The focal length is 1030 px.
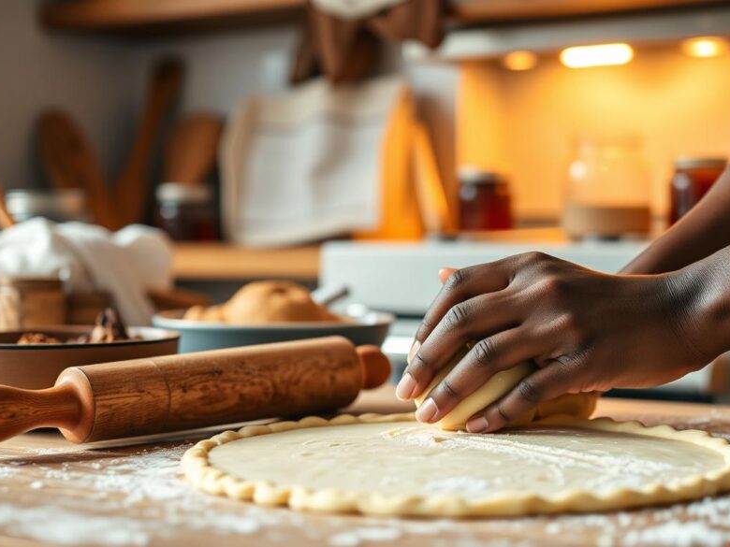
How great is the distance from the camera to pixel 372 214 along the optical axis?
8.14 ft

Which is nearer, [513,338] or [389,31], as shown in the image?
[513,338]

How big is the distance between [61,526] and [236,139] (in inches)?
89.3

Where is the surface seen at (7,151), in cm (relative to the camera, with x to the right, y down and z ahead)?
(-96, -33, 280)

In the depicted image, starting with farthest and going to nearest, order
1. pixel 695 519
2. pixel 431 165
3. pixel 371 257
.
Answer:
pixel 431 165, pixel 371 257, pixel 695 519

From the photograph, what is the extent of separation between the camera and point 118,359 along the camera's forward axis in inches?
35.0

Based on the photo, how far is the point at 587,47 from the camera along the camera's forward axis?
2.25m

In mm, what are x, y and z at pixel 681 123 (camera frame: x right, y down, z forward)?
(736, -348, 2395)

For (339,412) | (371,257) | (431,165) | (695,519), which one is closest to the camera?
(695,519)

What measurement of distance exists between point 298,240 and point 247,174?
0.95ft

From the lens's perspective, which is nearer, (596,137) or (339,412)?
(339,412)

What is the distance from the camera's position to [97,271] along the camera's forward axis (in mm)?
1307

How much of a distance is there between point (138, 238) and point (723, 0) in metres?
1.27

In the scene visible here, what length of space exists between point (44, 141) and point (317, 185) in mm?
805

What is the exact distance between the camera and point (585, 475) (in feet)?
2.16

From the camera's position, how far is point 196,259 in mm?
2637

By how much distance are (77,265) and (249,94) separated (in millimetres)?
1680

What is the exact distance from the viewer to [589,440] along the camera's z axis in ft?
2.58

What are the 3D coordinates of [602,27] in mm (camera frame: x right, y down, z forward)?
(501, -519, 2177)

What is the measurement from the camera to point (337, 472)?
669 millimetres

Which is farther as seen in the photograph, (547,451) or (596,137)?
(596,137)

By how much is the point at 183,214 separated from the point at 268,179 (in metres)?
0.24

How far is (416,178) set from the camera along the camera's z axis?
8.37 feet
